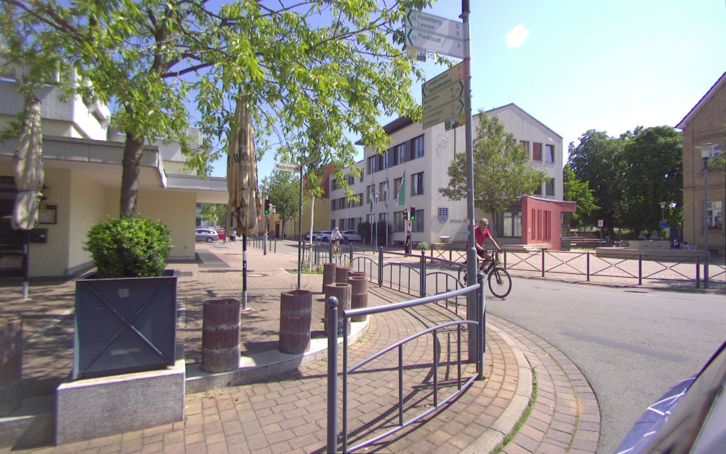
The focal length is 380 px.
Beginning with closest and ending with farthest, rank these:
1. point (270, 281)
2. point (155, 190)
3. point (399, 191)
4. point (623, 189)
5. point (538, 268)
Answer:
point (270, 281) → point (155, 190) → point (538, 268) → point (399, 191) → point (623, 189)

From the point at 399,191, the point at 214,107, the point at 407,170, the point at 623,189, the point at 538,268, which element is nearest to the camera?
the point at 214,107

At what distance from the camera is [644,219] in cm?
4389

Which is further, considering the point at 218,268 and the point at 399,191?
the point at 399,191

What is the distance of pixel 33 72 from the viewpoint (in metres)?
2.70

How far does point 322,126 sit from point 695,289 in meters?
13.9

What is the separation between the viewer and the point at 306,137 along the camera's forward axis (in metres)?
7.74

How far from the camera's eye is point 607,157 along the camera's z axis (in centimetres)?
4585

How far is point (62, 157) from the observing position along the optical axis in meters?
7.97

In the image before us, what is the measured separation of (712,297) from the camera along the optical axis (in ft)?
31.5

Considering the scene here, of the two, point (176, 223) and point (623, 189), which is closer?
point (176, 223)

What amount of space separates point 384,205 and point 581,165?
31.4m

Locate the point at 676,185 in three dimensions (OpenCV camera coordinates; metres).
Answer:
(33.91, -3.83, 40.01)

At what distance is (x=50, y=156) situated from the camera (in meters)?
7.91

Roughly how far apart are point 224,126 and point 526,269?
15.9 m

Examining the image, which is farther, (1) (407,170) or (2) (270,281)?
(1) (407,170)

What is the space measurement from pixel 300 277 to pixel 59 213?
6.36 meters

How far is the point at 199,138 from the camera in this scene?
8.73m

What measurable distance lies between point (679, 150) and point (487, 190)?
1377 inches

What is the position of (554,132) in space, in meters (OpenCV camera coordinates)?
(19.78, -8.67, 37.78)

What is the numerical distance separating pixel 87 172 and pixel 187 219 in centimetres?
496

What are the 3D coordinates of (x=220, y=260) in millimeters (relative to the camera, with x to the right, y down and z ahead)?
(-5432, 1457, 14834)

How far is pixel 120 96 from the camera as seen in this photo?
332 centimetres
